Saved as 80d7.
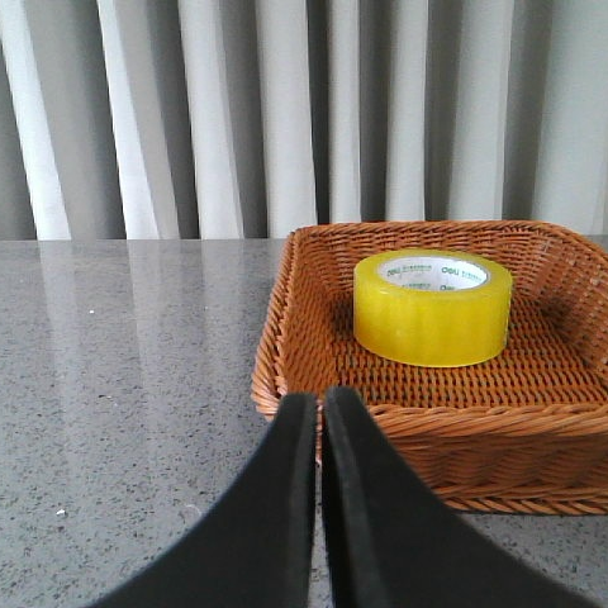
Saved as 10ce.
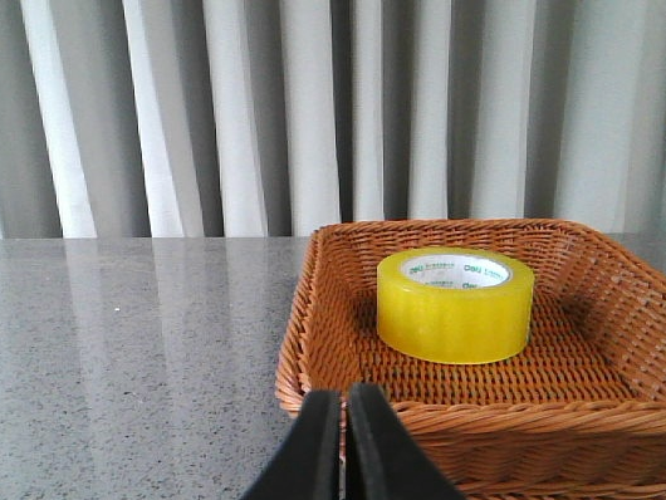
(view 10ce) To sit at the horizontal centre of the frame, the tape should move left.
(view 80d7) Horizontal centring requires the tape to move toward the left.
